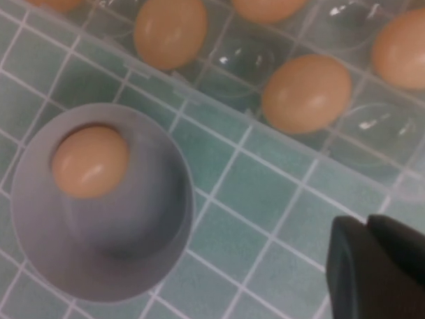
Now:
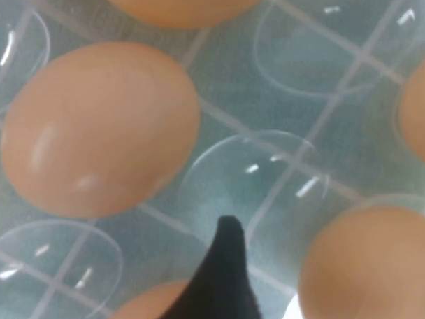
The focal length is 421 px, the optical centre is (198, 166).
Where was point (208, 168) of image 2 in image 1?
[346, 29]
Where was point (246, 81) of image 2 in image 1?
out of view
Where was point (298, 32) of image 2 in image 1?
out of view
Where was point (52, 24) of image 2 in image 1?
out of view
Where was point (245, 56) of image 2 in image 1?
out of view
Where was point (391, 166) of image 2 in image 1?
out of view
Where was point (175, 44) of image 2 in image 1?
out of view
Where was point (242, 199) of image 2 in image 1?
[366, 44]
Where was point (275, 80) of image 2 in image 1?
out of view
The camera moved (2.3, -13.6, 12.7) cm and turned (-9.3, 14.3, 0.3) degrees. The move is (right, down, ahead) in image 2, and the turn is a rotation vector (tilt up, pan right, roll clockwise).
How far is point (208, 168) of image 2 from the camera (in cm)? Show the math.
Match in image 1: (346, 29)
Lens distortion: small
Corrected for the turn = (346, 29) rotated by (9.3, -14.3, -0.3) degrees = (240, -42)
Disparity in y = -42 - 168 = -210 px
Pixels from centre = -42 - 166 = -208 px
Depth = (focal length * move down - pixels from centre * move ahead) / disparity = (421 * (-13.6) - (-208) * 12.7) / (-210) = (-5725.6 - (-2641.6)) / (-210) = -3084 / (-210) = 14.7 cm
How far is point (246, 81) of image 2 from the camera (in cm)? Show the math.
Match in image 1: out of view, so can't triangulate
Estimated depth ~ 14.6 cm
